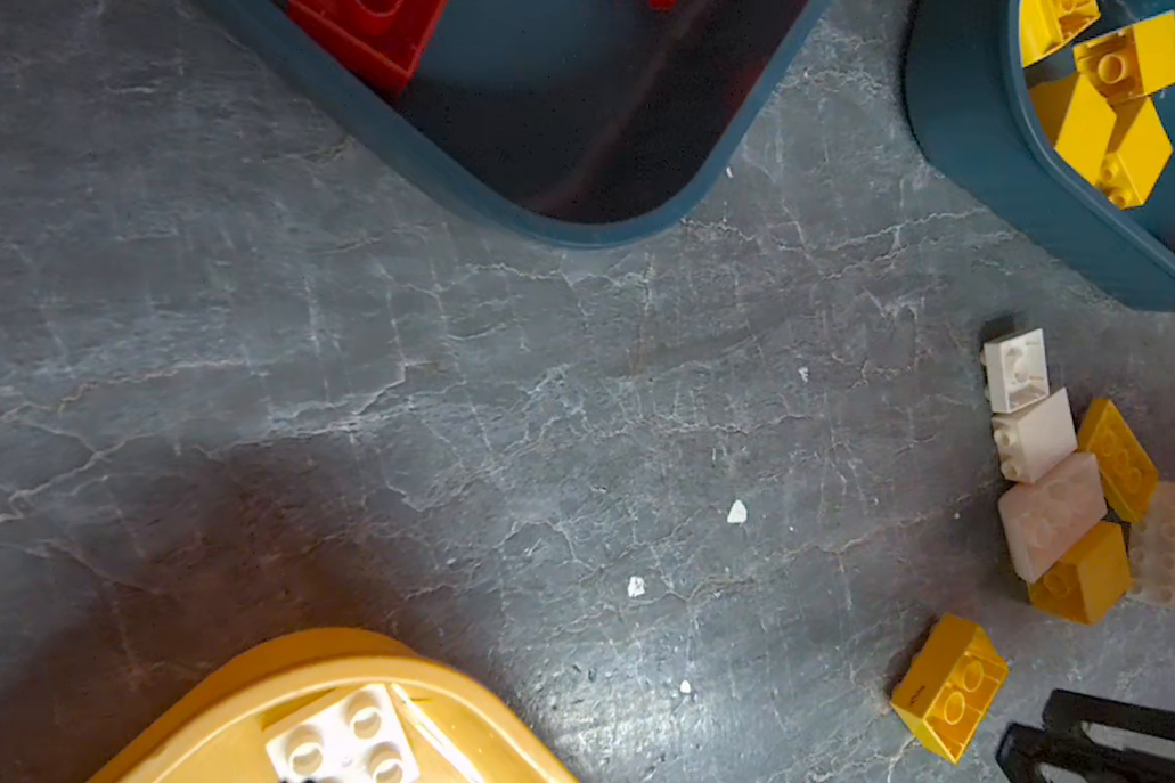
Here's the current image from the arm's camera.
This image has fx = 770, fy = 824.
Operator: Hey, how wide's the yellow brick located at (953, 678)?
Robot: 4.0 cm
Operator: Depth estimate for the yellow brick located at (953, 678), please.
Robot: 33.1 cm
